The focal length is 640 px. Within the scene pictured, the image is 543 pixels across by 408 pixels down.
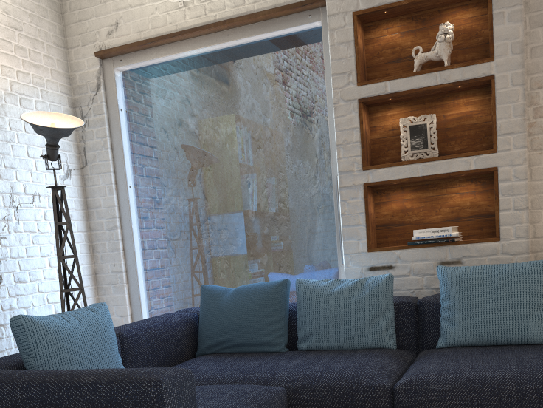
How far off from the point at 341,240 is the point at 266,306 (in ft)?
2.26

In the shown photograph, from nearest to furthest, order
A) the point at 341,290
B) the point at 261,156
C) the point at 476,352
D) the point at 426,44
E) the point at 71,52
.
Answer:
the point at 476,352
the point at 341,290
the point at 426,44
the point at 261,156
the point at 71,52

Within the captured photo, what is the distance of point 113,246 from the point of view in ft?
14.4

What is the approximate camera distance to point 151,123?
441 cm

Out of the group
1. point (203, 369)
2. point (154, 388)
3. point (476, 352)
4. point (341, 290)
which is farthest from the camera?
point (341, 290)

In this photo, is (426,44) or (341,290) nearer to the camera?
(341,290)

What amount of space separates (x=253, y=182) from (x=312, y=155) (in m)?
0.41

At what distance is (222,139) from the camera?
4228 mm

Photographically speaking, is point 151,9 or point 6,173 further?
point 151,9

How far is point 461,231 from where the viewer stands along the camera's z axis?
3604mm

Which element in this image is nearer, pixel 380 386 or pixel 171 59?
pixel 380 386

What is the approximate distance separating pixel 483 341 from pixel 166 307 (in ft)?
7.26

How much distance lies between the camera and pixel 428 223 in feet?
12.0

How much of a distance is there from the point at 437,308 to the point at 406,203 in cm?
74

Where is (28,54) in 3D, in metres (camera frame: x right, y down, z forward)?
(-1.48, -0.89, 4.15)

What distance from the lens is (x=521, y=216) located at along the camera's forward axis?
3340 millimetres

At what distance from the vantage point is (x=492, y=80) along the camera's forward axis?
11.2 feet

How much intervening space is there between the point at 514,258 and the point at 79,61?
3.01 m

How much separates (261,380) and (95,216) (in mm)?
2184

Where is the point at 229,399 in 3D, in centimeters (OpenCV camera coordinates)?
(-16, 73, 234)

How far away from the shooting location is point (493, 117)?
342 centimetres

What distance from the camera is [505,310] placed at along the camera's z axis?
291 centimetres

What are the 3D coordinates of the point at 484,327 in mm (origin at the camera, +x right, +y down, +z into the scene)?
(972, 558, 2917)
